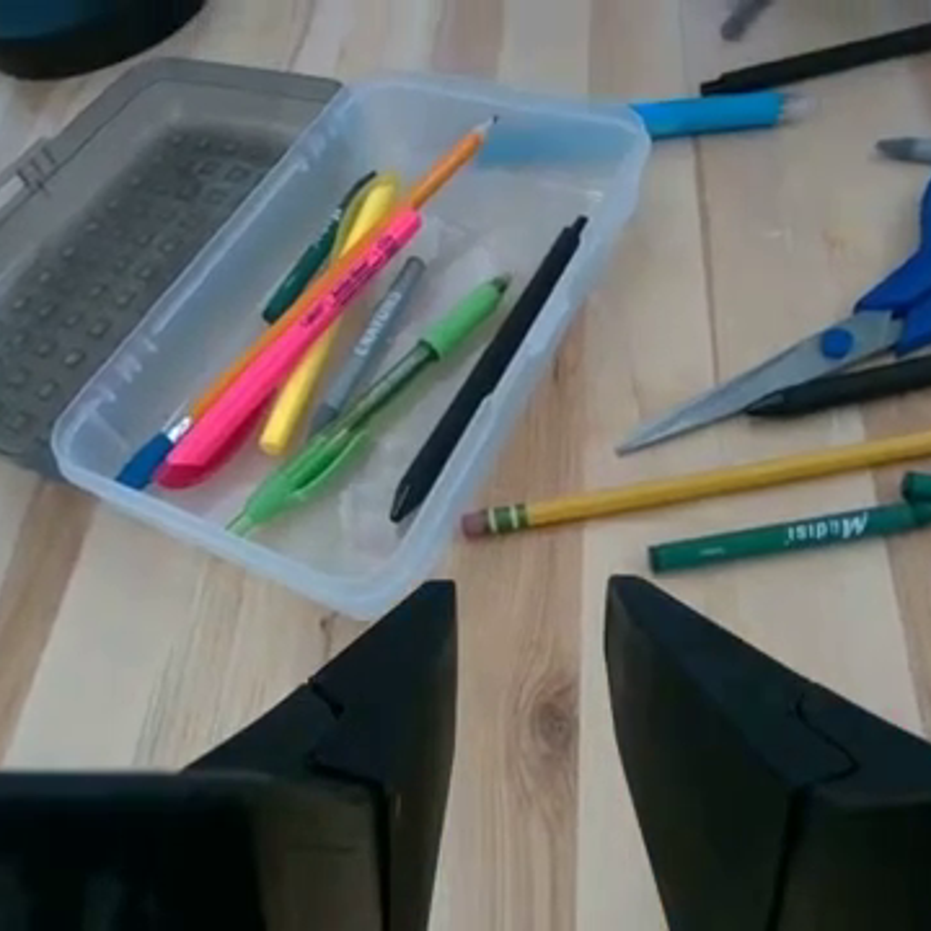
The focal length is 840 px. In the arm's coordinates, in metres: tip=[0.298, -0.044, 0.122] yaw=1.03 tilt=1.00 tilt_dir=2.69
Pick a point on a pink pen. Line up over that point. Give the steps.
Pink pen: pixel (213, 435)
Going straight down, the gripper lands at: (578, 855)
Offset right in the image ≈ -0.114 m
Offset up in the image ≈ 0.137 m
Image right, in the arm's axes = (cos(yaw), sin(yaw)) = (cos(1.03), sin(1.03)) = (0.515, 0.857)
Image up, in the arm's axes = (-sin(yaw), cos(yaw)) = (-0.857, 0.515)
Move = offset right × image right + offset up × image up = -0.114 × (0.515, 0.857) + 0.137 × (-0.857, 0.515) = (-0.176, -0.027) m
New position = tip + move = (0.298, -0.044) + (-0.176, -0.027) = (0.122, -0.071) m
Distance to move = √((-0.176)² + (-0.027)²) = 0.178 m
Already lined up (within 0.02 m)? 0.178 ≥ 0.02, so no
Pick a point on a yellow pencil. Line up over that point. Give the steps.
Yellow pencil: pixel (818, 464)
Going straight down, the gripper lands at: (578, 855)
Offset right in the image ≈ 0.084 m
Offset up in the image ≈ 0.107 m
Image right, in the arm's axes = (cos(yaw), sin(yaw)) = (cos(1.03), sin(1.03)) = (0.515, 0.857)
Image up, in the arm's axes = (-sin(yaw), cos(yaw)) = (-0.857, 0.515)
Move = offset right × image right + offset up × image up = 0.084 × (0.515, 0.857) + 0.107 × (-0.857, 0.515) = (-0.048, 0.127) m
New position = tip + move = (0.298, -0.044) + (-0.048, 0.127) = (0.250, 0.083) m
Distance to move = √((-0.048)² + 0.127²) = 0.136 m
Already lined up (within 0.02 m)? 0.136 ≥ 0.02, so no
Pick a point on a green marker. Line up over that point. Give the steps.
Green marker: pixel (880, 521)
Going straight down, the gripper lands at: (578, 855)
Offset right in the image ≈ 0.096 m
Offset up in the image ≈ 0.085 m
Image right, in the arm's axes = (cos(yaw), sin(yaw)) = (cos(1.03), sin(1.03)) = (0.515, 0.857)
Image up, in the arm's axes = (-sin(yaw), cos(yaw)) = (-0.857, 0.515)
Move = offset right × image right + offset up × image up = 0.096 × (0.515, 0.857) + 0.085 × (-0.857, 0.515) = (-0.023, 0.126) m
New position = tip + move = (0.298, -0.044) + (-0.023, 0.126) = (0.275, 0.082) m
Distance to move = √((-0.023)² + 0.126²) = 0.128 m
Already lined up (within 0.02 m)? 0.128 ≥ 0.02, so no
